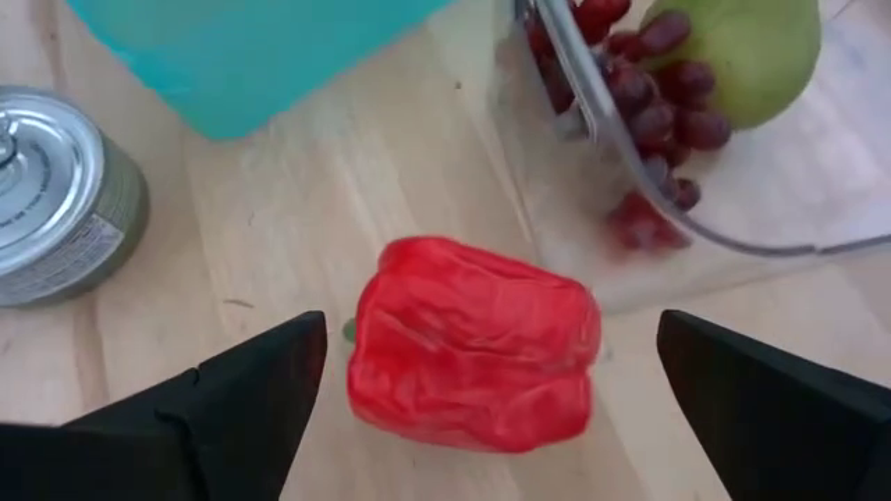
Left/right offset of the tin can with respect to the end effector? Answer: Left: 157 millimetres
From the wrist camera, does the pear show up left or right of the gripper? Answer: Right
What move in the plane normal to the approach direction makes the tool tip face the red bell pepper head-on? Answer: Left: 3 millimetres; down: 18 millimetres
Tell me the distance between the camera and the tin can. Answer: ~167 millimetres
